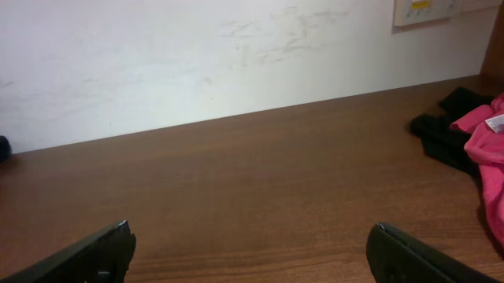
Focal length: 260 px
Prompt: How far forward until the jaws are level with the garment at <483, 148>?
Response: 231mm

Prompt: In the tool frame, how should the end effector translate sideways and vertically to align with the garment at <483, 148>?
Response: Right: 308mm / down: 77mm

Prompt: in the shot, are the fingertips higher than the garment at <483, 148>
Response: No

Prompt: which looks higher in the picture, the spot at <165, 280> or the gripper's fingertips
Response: The gripper's fingertips

